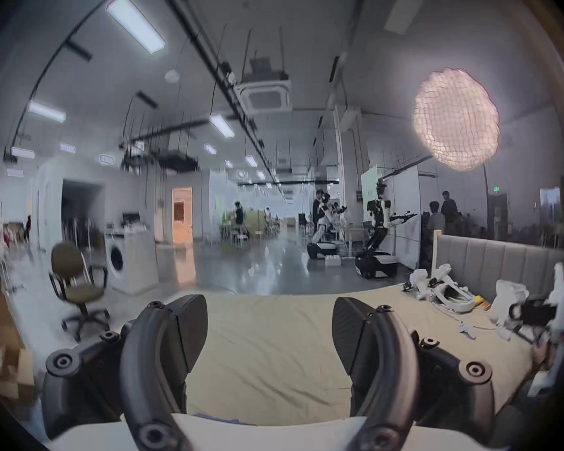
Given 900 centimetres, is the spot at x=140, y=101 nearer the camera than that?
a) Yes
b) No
a)
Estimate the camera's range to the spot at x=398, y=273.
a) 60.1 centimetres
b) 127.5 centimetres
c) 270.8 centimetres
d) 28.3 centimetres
c)
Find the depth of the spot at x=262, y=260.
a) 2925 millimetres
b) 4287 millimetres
b)
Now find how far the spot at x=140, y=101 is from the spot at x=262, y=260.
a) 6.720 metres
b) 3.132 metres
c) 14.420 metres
a)
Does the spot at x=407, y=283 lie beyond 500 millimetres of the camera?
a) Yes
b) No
a)
